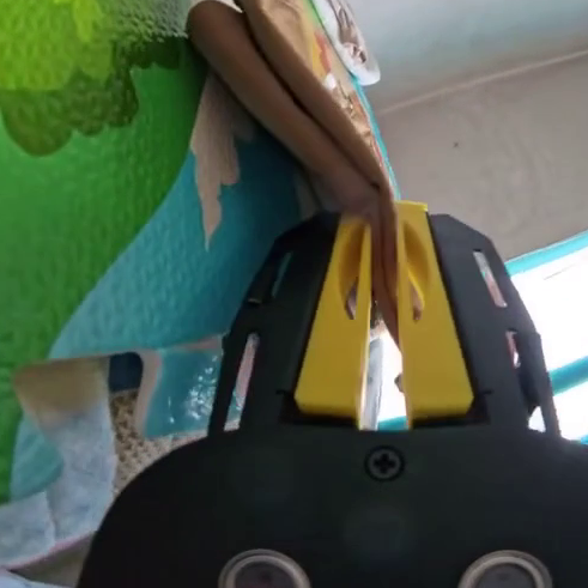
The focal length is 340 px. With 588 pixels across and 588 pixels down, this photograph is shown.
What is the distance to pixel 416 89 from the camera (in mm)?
1734

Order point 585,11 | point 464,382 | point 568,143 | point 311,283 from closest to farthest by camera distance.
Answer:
point 464,382 → point 311,283 → point 585,11 → point 568,143

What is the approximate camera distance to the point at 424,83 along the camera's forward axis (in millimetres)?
1679

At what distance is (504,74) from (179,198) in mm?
2412

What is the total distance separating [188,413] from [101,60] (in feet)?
0.430

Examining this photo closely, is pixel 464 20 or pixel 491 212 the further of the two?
pixel 491 212

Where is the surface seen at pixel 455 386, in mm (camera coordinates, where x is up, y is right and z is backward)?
(-21, 32, -66)

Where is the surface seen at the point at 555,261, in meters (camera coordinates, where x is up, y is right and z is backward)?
(0.121, 1.681, -1.771)

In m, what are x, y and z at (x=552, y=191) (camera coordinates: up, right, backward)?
(0.553, 1.547, -1.560)

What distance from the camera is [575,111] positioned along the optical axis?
1383mm

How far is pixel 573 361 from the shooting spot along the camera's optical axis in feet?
5.851

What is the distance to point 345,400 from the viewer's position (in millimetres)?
70

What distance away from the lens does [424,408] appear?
6.5cm

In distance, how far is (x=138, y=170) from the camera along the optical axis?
0.119m

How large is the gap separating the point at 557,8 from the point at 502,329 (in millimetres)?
2097

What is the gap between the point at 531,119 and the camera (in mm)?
1547

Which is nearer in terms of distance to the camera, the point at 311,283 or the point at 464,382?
the point at 464,382

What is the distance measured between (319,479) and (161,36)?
0.594 feet

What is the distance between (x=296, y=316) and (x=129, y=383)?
85 millimetres

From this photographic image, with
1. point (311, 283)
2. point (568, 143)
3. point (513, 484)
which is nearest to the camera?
point (513, 484)

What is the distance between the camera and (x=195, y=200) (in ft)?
0.488

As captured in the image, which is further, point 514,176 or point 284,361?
point 514,176

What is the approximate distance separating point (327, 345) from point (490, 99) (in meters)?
2.344
